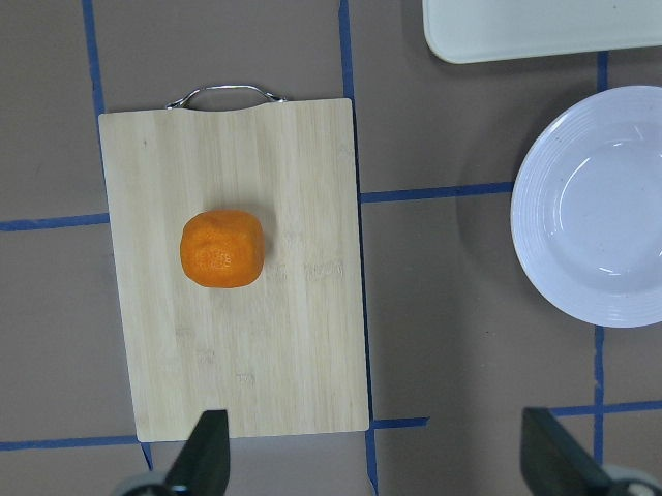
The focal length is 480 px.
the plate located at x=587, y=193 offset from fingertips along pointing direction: 311 mm.
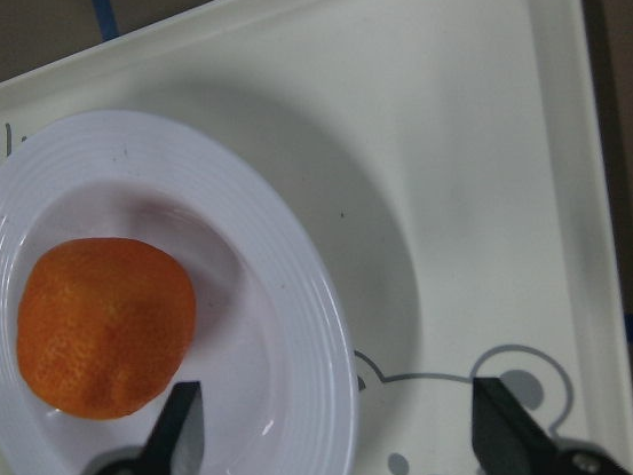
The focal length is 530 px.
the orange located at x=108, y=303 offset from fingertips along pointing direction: 39 mm.
